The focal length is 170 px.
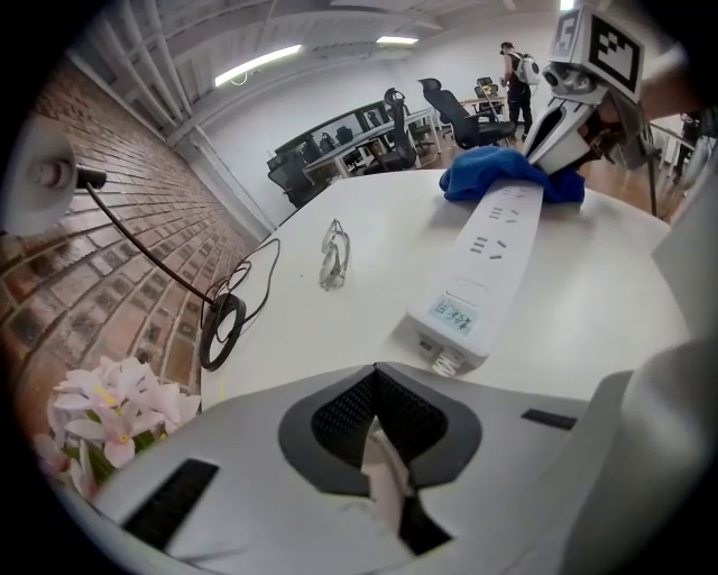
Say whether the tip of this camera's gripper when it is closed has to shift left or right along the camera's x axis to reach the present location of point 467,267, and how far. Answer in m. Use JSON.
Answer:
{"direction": "right", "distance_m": 0.053}

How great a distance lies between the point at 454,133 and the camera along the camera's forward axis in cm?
125.1

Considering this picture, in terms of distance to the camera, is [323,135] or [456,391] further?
[323,135]

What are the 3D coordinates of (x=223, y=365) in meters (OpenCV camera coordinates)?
(-0.233, 0.134, 0.197)

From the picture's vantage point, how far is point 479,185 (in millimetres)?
162

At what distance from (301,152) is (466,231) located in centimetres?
396.1

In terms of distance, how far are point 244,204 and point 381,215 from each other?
345.6 centimetres

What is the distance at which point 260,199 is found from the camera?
2.65 metres

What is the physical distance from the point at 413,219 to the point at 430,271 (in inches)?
3.70

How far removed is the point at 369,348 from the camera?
13.2 cm

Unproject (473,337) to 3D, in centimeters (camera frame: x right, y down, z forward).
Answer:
(5.1, 2.9, 7.6)

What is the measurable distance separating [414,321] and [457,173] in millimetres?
181

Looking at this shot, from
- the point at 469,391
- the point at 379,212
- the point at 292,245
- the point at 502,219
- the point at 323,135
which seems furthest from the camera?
the point at 323,135

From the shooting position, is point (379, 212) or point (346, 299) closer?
point (346, 299)

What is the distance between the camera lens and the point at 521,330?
90mm

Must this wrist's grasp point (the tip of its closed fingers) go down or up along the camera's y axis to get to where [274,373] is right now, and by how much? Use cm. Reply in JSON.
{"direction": "down", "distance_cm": 4.7}

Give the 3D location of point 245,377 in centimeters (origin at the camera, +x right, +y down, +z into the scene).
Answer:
(-16.1, 12.3, 16.6)

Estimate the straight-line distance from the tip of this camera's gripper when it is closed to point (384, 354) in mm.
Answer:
15

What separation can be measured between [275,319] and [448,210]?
27.0 cm

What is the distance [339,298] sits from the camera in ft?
0.60

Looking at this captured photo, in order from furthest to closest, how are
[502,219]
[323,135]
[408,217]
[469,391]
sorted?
1. [323,135]
2. [408,217]
3. [502,219]
4. [469,391]

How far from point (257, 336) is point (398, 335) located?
20.0 centimetres

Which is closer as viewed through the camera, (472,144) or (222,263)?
(222,263)

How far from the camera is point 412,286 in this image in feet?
0.50

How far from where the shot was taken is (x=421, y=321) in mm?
94

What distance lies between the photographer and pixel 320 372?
0.14 metres

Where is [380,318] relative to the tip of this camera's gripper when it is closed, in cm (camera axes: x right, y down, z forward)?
(-0.1, -2.0, 3.6)
